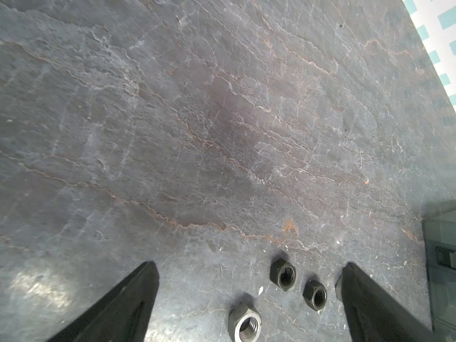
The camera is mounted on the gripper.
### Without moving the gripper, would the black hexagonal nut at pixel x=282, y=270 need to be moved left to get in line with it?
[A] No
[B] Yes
B

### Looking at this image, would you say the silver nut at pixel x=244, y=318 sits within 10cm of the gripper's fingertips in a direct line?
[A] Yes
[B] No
A

